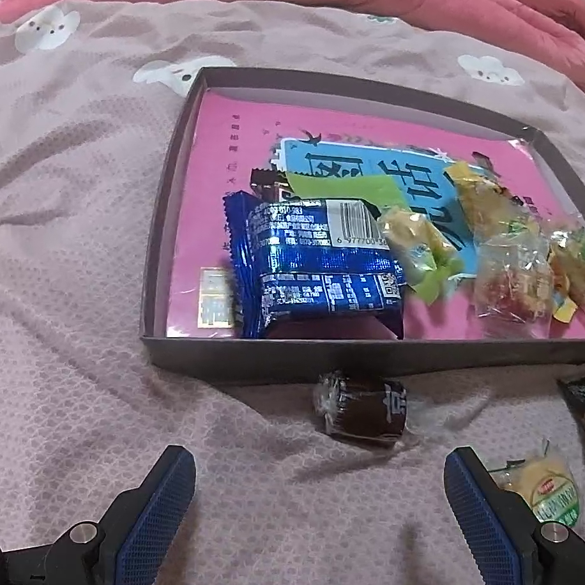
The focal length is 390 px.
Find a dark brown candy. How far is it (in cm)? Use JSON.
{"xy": [359, 410], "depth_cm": 14.0}
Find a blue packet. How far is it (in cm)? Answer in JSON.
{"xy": [312, 268], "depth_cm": 14.0}
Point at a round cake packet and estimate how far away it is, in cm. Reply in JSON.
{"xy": [541, 489], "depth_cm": 13.4}
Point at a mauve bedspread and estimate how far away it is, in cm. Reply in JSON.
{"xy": [13, 390], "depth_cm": 12.0}
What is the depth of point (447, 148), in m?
0.272
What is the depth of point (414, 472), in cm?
15.0
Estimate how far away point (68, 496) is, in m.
0.112
